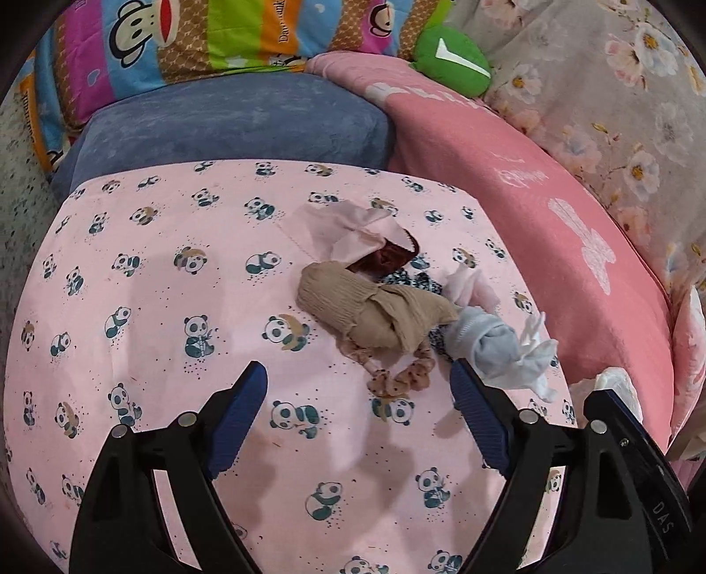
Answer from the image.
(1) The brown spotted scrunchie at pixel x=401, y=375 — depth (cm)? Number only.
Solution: 20.2
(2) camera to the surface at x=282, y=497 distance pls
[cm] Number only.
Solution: 13.7
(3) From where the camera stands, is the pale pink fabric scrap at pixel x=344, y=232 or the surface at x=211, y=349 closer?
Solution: surface at x=211, y=349
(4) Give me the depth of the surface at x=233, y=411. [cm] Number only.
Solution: 7.9
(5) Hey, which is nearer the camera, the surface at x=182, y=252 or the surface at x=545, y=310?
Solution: surface at x=182, y=252
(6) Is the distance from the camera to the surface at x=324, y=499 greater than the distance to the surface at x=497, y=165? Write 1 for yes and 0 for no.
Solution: 0
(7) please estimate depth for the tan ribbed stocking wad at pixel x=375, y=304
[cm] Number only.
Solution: 19.1
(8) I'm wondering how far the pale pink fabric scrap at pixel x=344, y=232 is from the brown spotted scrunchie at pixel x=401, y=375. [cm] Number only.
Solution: 13.1
